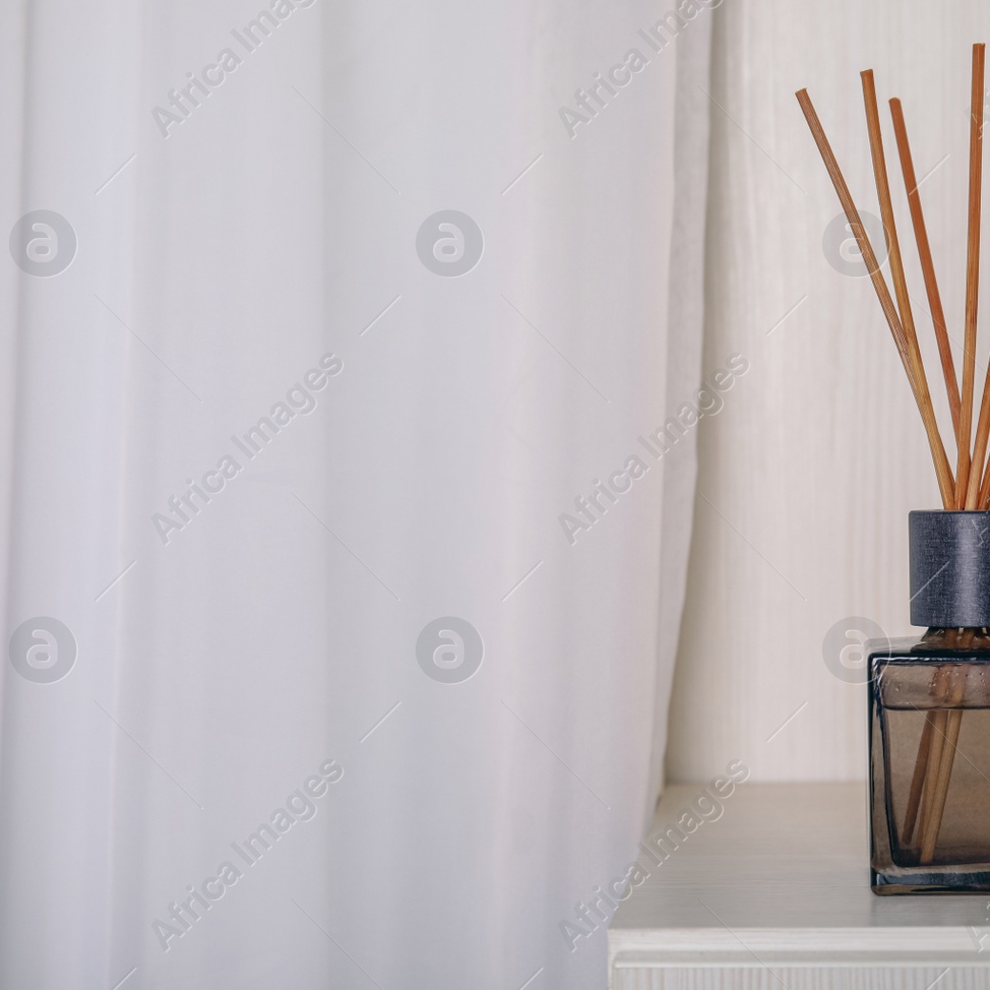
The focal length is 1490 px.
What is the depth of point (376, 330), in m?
0.57
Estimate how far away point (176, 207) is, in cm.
53.4
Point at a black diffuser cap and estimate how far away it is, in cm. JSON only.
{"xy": [970, 569], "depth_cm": 46.2}
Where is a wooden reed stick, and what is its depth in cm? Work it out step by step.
Pixel: (973, 263)
Opposite edges: (963, 507), (979, 43)
Size in pixels = √((979 − 963)² + (507 − 43)²) = 464 px
Physical size ≈ 15.6 cm
Depth = focal length × physical size ÷ size in pixels = 1490 × 15.6 ÷ 464 = 50.1 cm
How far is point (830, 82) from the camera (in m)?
0.63
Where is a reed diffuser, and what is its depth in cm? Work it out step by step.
Pixel: (971, 571)
Opposite edges: (978, 44), (984, 889)
Size in pixels = √((984 − 978)² + (889 − 44)²) = 845 px
Physical size ≈ 25.9 cm
Depth = focal length × physical size ÷ size in pixels = 1490 × 25.9 ÷ 845 = 45.7 cm
